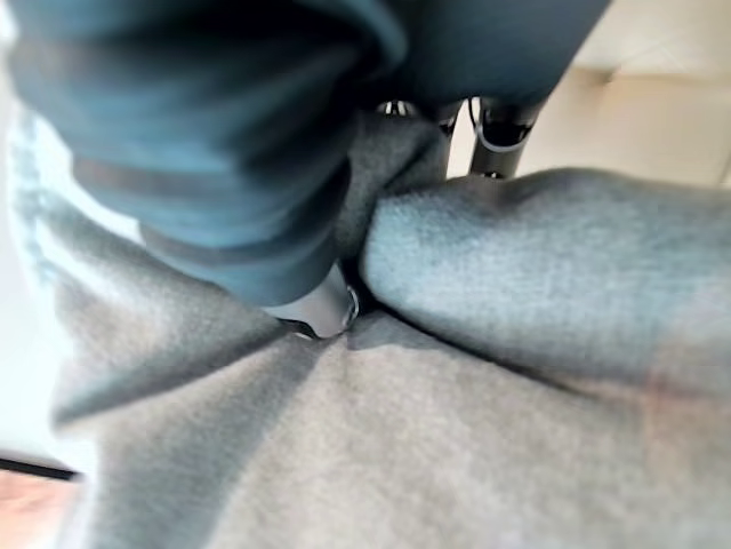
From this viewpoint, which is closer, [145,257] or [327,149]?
[327,149]

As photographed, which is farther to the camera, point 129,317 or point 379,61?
point 129,317

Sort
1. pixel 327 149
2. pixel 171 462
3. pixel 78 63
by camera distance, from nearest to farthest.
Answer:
pixel 78 63 < pixel 327 149 < pixel 171 462

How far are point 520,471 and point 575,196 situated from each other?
5.6 cm

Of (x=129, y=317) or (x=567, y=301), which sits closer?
(x=567, y=301)

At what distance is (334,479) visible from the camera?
0.277ft

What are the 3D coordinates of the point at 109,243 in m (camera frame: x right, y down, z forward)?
(-0.061, -0.012, 0.092)

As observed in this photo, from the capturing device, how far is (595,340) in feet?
0.242

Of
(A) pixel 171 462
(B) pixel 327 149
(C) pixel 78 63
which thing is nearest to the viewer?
(C) pixel 78 63

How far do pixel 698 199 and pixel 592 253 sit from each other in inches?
0.68

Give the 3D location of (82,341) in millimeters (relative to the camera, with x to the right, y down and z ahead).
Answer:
(-68, 13, 93)

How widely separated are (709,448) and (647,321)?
26 millimetres

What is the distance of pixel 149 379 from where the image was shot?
0.306 ft

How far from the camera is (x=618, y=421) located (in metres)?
0.074

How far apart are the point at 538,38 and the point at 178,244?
3.05 inches

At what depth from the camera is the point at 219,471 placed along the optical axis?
0.292 feet

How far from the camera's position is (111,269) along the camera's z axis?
0.092 meters

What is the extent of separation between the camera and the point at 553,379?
0.081 meters

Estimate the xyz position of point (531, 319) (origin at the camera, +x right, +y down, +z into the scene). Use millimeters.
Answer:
(39, 6, 77)

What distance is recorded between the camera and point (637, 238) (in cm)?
6.5

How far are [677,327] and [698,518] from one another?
33 millimetres

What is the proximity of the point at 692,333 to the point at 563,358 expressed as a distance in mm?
22

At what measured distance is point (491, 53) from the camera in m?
0.071
